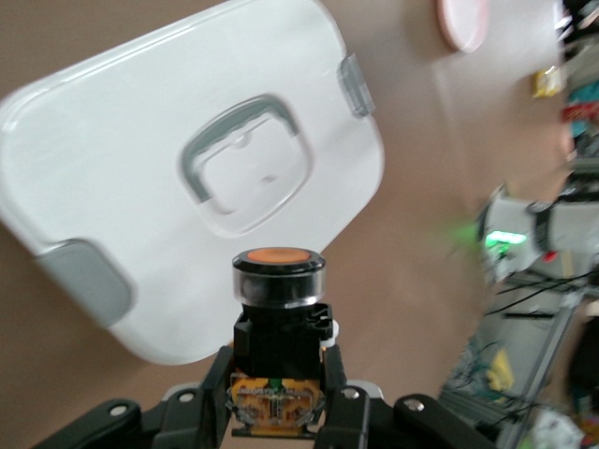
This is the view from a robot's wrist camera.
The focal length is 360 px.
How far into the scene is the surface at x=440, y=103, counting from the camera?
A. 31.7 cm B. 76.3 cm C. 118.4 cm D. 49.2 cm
B
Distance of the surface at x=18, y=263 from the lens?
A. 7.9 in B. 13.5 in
B
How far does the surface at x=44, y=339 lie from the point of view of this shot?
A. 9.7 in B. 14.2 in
B
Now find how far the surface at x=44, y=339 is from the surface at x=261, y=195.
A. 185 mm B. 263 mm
B
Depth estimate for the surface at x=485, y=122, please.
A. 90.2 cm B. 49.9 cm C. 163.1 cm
A
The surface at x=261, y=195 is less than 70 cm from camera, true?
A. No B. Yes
B
